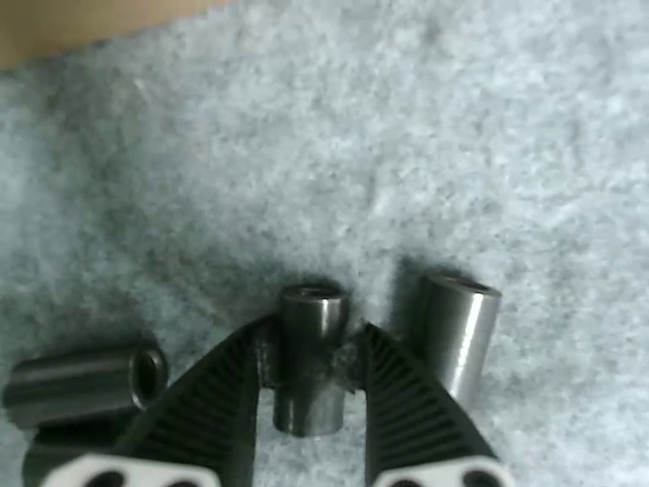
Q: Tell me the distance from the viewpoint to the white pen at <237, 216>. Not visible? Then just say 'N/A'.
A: N/A
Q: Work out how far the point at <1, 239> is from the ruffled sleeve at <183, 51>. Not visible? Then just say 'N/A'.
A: N/A
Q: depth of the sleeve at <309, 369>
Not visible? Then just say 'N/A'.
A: 0.103 metres
